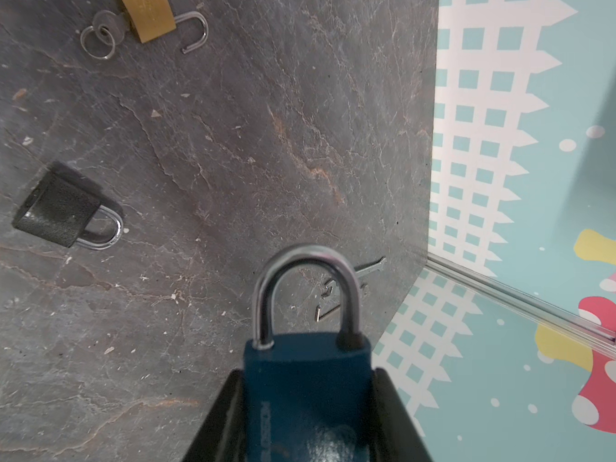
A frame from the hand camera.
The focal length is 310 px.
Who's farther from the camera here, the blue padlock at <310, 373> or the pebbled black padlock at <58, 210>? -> the pebbled black padlock
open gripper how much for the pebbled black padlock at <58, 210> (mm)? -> 32 mm
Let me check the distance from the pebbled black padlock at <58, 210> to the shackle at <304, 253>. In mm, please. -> 156 mm
